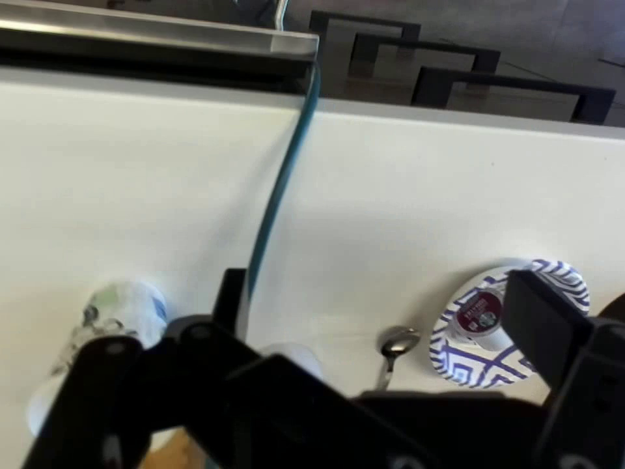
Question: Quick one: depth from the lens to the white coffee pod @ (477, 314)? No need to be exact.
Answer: Approximately 43 centimetres.

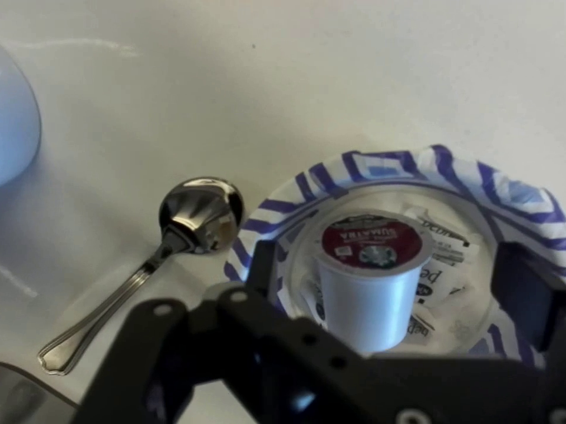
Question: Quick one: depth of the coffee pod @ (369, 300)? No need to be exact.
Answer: Approximately 17 centimetres.

